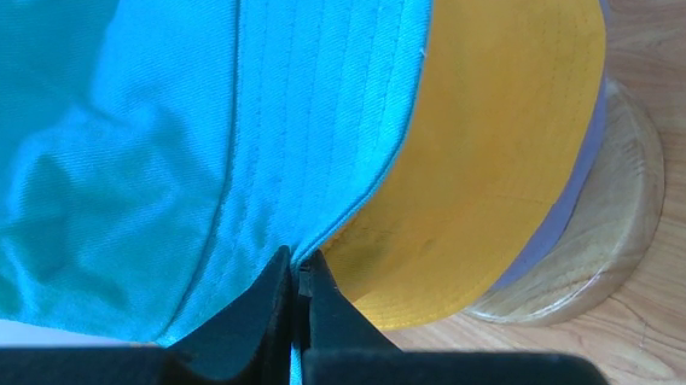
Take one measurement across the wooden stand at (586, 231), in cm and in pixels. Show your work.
Actual size ~ 11.3 cm
Endpoints: (529, 324), (652, 126)
Apparent size = sqrt((652 - 529)**2 + (324 - 126)**2) = 233 px
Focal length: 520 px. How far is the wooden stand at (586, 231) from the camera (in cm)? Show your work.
Distance = focal length * actual size / apparent size = 520 * 11.3 / 233 = 25.2 cm
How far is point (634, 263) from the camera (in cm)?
24.4
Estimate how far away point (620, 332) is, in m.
0.245
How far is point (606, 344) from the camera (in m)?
0.249
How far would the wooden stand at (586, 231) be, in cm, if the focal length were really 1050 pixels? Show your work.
Distance = focal length * actual size / apparent size = 1050 * 11.3 / 233 = 50.9 cm
